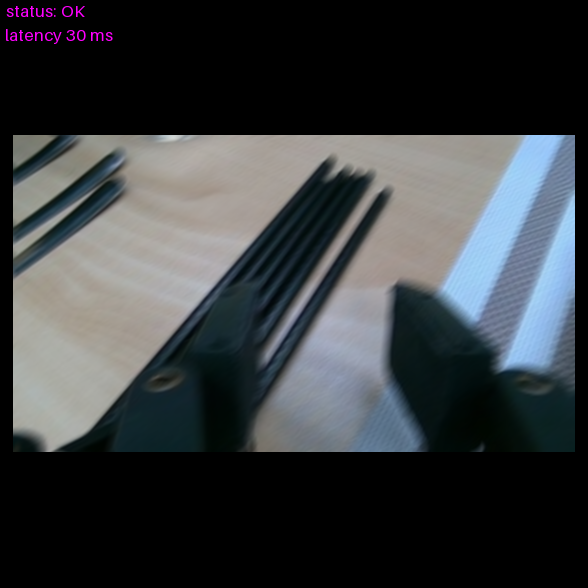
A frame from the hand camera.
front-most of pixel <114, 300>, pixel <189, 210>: pixel <114, 300>
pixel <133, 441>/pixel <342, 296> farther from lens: pixel <342, 296>
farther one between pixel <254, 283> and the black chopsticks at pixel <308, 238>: the black chopsticks at pixel <308, 238>
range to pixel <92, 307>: 13.8cm
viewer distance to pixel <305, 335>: 12.7cm
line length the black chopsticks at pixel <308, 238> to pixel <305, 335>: 4.0cm
